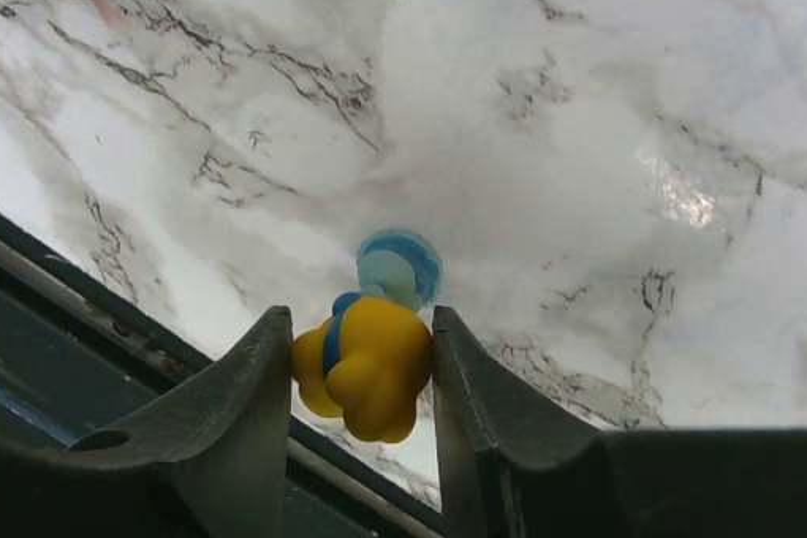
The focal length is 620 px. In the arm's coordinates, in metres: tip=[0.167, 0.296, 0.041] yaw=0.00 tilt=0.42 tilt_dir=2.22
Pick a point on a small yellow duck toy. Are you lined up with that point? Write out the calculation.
Small yellow duck toy: at (359, 367)
Where the gripper would land: (364, 319)
Gap right in the picture ≈ 0.006 m
Gap up in the picture ≈ 0.005 m, ignoring height (the point only appears below the landing spot because of the viewpoint)
Picture right, in the arm's axes = (cos(yaw), sin(yaw)) = (cos(0.00), sin(0.00)) = (1.000, 0.000)
Picture up, in the arm's axes = (-sin(yaw), cos(yaw)) = (0.000, 1.000)
Move = gap right * picture right + gap up * picture up = 0.006 * (1.000, 0.000) + 0.005 * (0.000, 1.000) = (0.006, 0.005) m
Goal = tip + move = (0.167, 0.296) + (0.006, 0.005) = (0.173, 0.301) m
Length of the move = sqrt(0.006^2 + 0.005^2) = 0.008 m
Lined up (within 0.02 m)? 0.008 < 0.02, so yes
